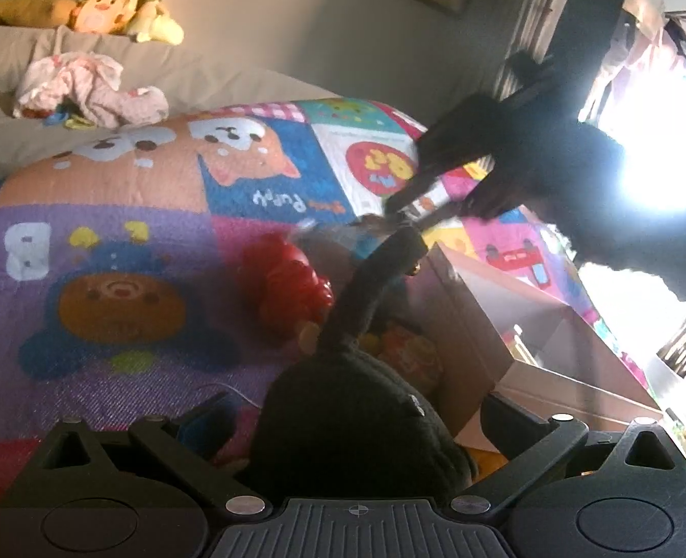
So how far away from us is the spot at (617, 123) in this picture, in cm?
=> 225 cm
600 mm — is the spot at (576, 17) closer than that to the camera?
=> no
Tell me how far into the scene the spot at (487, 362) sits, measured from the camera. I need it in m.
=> 0.21 m
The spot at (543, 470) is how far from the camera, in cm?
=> 7 cm
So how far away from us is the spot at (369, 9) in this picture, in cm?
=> 119 cm
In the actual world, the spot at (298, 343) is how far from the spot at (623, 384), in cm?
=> 30 cm
